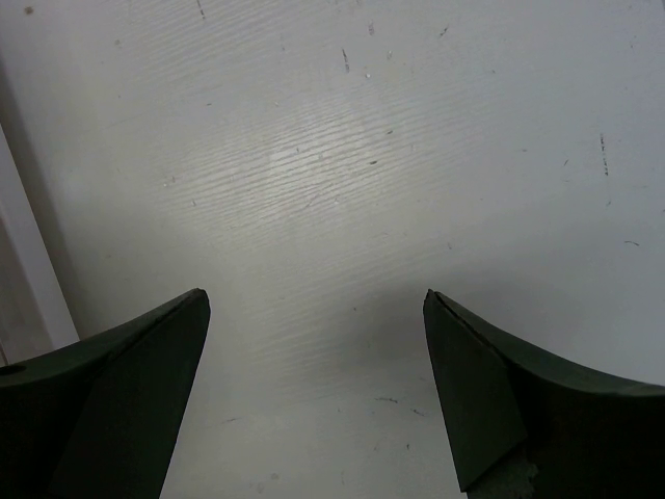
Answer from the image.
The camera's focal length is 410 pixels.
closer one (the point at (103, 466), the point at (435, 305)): The point at (103, 466).
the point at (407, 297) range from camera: 27.3 cm.
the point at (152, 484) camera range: 10.5 cm.
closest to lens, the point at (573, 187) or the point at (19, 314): The point at (573, 187).
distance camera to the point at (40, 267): 27.1 cm.
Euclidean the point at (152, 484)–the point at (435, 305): 9.8 cm.
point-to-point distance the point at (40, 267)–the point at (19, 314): 5.7 cm.
